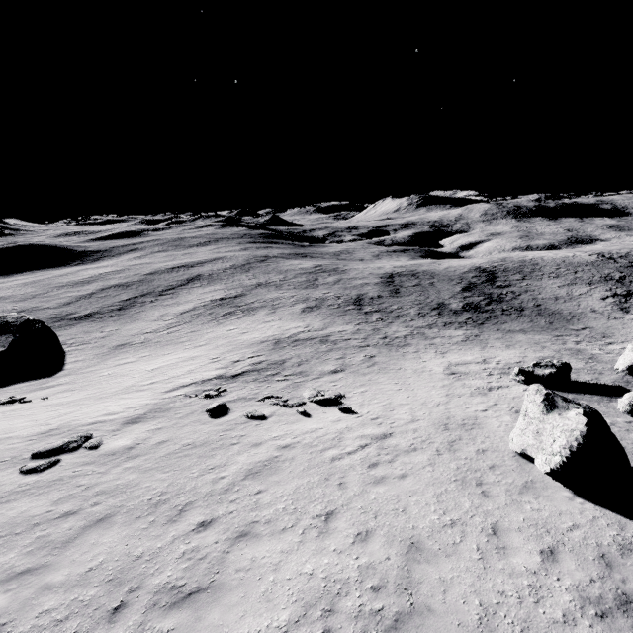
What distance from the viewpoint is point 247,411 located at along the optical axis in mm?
15758

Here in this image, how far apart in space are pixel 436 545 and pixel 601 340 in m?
38.0

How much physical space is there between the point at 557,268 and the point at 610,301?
18.5 metres

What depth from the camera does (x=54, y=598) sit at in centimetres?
650

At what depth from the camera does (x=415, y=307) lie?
4472cm

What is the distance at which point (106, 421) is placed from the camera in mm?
15711

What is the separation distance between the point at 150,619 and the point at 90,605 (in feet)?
4.61

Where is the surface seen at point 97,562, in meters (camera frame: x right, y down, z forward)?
(-5.07, 5.69, 7.32)

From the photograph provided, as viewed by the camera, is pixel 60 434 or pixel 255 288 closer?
pixel 60 434

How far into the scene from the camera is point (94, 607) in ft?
20.7

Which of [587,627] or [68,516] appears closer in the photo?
[587,627]

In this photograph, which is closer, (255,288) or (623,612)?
(623,612)

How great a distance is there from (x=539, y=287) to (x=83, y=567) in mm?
61883

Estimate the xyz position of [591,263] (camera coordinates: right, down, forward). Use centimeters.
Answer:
(5445, -1046, 6256)

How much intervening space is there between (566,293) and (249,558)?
190 ft

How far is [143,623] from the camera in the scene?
235 inches

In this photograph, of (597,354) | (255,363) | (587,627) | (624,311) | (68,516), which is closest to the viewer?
(587,627)

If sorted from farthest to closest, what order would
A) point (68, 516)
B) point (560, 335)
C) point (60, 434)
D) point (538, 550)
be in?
1. point (560, 335)
2. point (60, 434)
3. point (68, 516)
4. point (538, 550)

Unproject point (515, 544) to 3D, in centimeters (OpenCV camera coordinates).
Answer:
(464, 531, 737)

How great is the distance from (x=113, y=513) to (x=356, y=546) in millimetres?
6834

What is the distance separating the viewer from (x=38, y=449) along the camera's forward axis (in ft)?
41.3

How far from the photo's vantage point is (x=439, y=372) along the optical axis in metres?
22.2

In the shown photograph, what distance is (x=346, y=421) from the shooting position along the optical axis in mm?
14328
